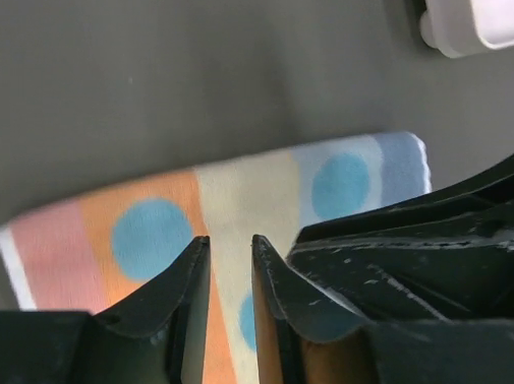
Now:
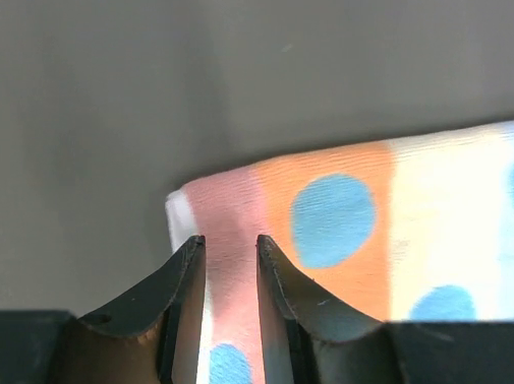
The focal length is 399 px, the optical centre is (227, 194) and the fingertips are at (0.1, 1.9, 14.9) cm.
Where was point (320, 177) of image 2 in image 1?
[135, 201]
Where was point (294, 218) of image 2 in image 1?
[113, 240]
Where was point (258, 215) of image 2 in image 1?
[81, 240]
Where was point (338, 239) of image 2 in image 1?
[155, 254]
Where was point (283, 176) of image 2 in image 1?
[102, 203]
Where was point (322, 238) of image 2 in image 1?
[139, 255]
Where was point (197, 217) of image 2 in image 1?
[27, 245]
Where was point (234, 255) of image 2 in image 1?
[61, 277]
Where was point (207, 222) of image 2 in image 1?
[36, 249]
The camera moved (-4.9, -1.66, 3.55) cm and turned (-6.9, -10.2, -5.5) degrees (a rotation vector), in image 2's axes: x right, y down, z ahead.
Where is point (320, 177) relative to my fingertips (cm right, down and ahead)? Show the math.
Match in image 1: (135, 201)
Lens distortion: small
Corrected for the turn = (135, 201) rotated by (6.9, 10.2, 5.5) degrees = (209, 148)
Shift in x = 209 − 320 = -111 px
Pixels from centre = 209 − 227 = -18 px
Depth = (focal length × move right − pixels from centre × move ahead) / shift = (399 × (-4.9) − (-18) × 3.55) / (-111) = (-1955.1 − (-63.9)) / (-111) = -1891.2 / (-111) = 17.0 cm
Right of the camera = (x − centre x) × depth / focal length = (320 − 227) × 17.0 / 399 = 4.0 cm
Down from the camera = (y − centre y) × depth / focal length = (177 − 194) × 17.0 / 399 = -0.7 cm
Offset = (right, down, depth) − fingertips = (4.0, -0.7, 17.0) − (0.1, 1.9, 14.9) = (3.9, -2.6, 2.1) cm
Between the fingers? no
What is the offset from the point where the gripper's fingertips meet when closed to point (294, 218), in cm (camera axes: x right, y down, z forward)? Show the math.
Match in image 1: (113, 240)
Lens distortion: small
Corrected for the turn = (113, 240) rotated by (6.9, 10.2, 5.5) degrees = (186, 184)
Shift in x = 186 − 294 = -108 px
Pixels from centre = 186 − 227 = -41 px
Depth = (focal length × move right − pixels from centre × move ahead) / shift = (399 × (-4.9) − (-41) × 3.55) / (-108) = (-1955.1 − (-145.55)) / (-108) = -1809.55 / (-108) = 16.8 cm
Right of the camera = (x − centre x) × depth / focal length = (294 − 227) × 16.8 / 399 = 2.8 cm
Down from the camera = (y − centre y) × depth / focal length = (218 − 194) × 16.8 / 399 = 1.0 cm
Offset = (right, down, depth) − fingertips = (2.8, 1.0, 16.8) − (0.1, 1.9, 14.9) = (2.7, -0.9, 1.9) cm
Between the fingers? no
